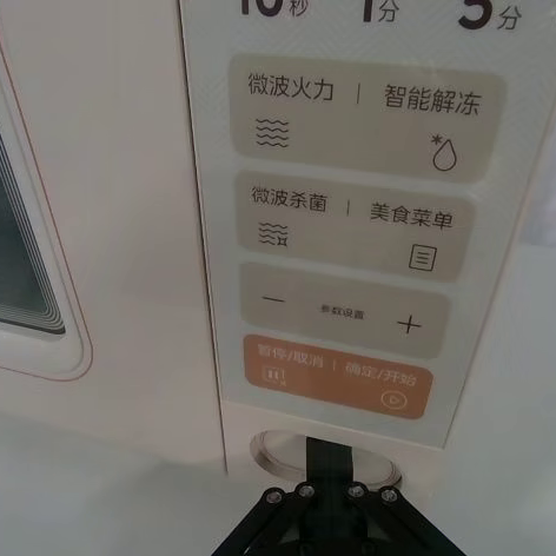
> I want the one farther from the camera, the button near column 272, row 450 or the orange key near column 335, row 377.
The button.
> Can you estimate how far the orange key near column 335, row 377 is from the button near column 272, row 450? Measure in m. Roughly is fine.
0.05 metres.
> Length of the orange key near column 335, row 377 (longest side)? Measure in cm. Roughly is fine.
6 centimetres.
